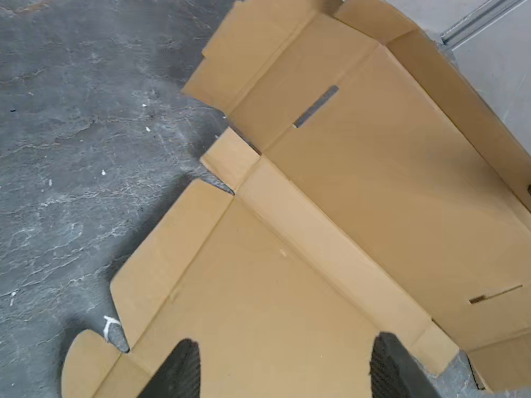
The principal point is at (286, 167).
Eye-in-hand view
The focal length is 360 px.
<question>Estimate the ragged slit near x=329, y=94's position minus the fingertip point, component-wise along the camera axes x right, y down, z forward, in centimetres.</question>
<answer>(3.8, -10.1, 23.0)</answer>
